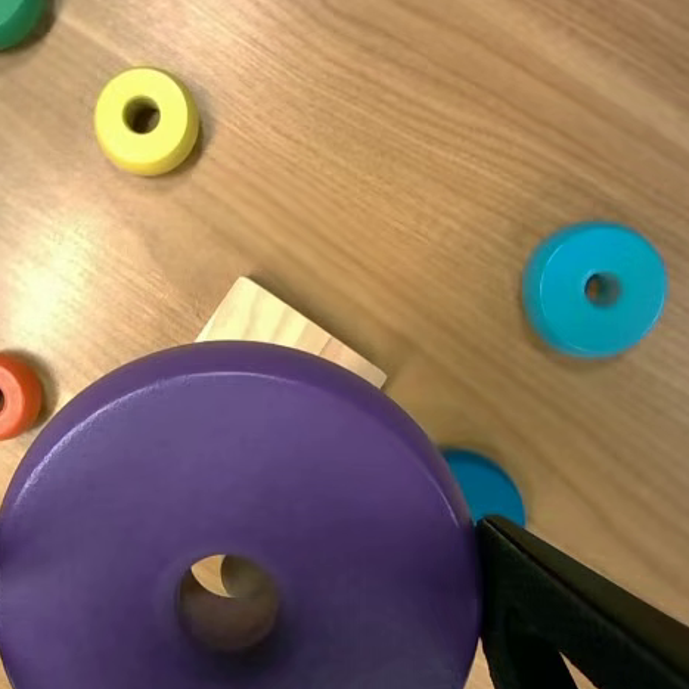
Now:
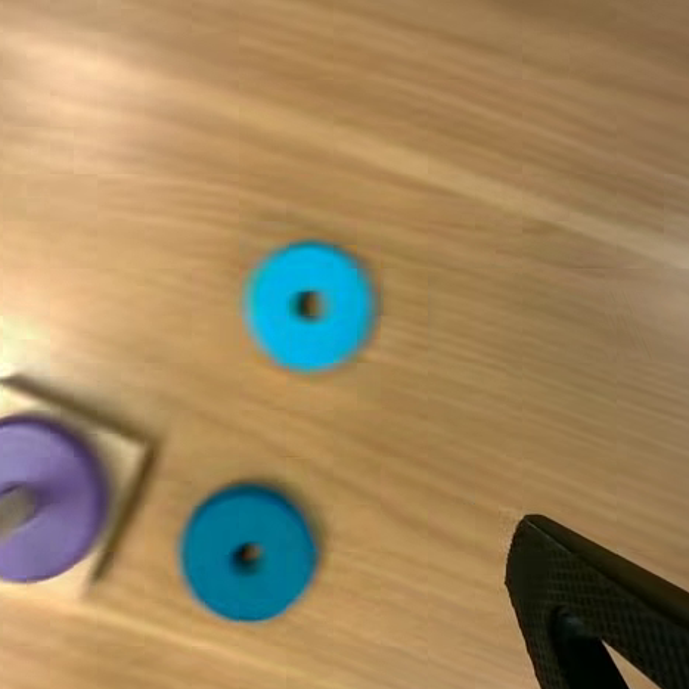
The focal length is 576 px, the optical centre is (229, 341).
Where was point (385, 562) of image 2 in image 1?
hidden
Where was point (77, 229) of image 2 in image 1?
[368, 144]
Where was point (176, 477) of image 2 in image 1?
hidden
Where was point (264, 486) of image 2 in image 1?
[487, 457]
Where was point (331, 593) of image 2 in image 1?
hidden
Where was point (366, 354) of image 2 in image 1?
[629, 356]
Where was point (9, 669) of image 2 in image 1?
hidden
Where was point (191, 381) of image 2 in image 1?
[438, 331]
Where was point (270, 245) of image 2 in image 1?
[563, 215]
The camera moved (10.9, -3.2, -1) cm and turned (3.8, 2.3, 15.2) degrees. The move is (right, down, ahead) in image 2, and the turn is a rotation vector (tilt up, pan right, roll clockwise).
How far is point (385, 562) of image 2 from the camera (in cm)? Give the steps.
Match in image 1: hidden, so can't triangulate
Depth by eye ≈ 29.8 cm
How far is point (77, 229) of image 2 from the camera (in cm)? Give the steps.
Match in image 1: (368, 144)
Lens distortion: small
With the camera's turn undone = (368, 144) rotated by (-3.8, -2.3, -15.2) degrees = (292, 161)
Parallax in x = 292 − 77 = 215 px
Pixels from centre = 292 − 229 = 63 px
Depth = (focal length × move right − pixels from centre × move ahead) / parallax = (576 × 10.9 − 63 × (-1)) / 215 = (6278.4 − (-63)) / 215 = 6341.4 / 215 = 29.5 cm
